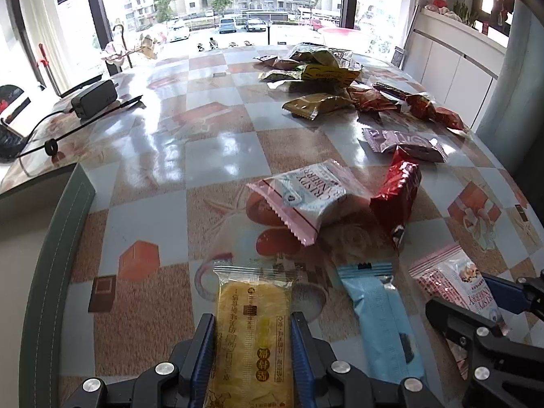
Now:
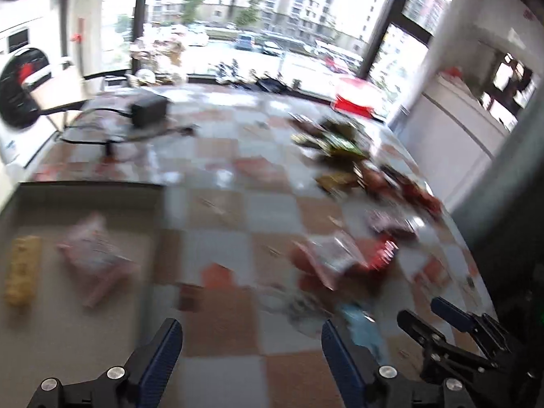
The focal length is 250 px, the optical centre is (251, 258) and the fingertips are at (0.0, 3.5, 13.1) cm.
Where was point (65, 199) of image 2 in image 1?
[4, 213]
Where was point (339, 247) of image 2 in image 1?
[321, 177]
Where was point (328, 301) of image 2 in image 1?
[313, 268]
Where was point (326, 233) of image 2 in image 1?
[303, 166]
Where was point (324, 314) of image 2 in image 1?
[307, 291]
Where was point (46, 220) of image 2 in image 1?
out of view
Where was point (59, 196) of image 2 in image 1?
out of view
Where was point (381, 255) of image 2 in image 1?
[395, 182]
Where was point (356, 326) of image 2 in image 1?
[365, 306]
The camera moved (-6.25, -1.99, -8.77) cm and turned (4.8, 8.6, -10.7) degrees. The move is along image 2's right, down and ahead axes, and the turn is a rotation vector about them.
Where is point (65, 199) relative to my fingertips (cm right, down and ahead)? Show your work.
Same point in image 1: (4, 213)
Lens distortion: too large to triangulate
Depth by eye: about 21.6 cm
Right of the camera: about -20.8 cm
Down from the camera: about -6.6 cm
Offset = (right, down, depth) - fingertips = (-20.8, -6.6, 21.6) - (0.0, 3.5, 13.1) = (-20.8, -10.1, 8.5) cm
Would the fingertips close on that exact spot? no
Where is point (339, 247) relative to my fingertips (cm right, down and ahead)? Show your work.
Same point in image 1: (321, 177)
Lens distortion: small
Without the rotation = (321, 177) rotated by (-4.8, -8.6, 10.7) degrees = (292, 212)
Parallax in x = 292 - 339 = -47 px
Pixels from centre = 292 - 251 = 41 px
Depth = (focal length * move right - pixels from centre * move ahead) / parallax = (250 * (-6.25) - 41 * (-8.77)) / (-47) = (-1562.5 - (-359.57)) / (-47) = -1202.93 / (-47) = 25.6 cm
Right of the camera: about 9.5 cm
Down from the camera: about -1.2 cm
Offset = (right, down, depth) - fingertips = (9.5, -1.2, 25.6) - (0.0, 3.5, 13.1) = (9.5, -4.7, 12.5) cm
Would the fingertips close on that exact spot? no
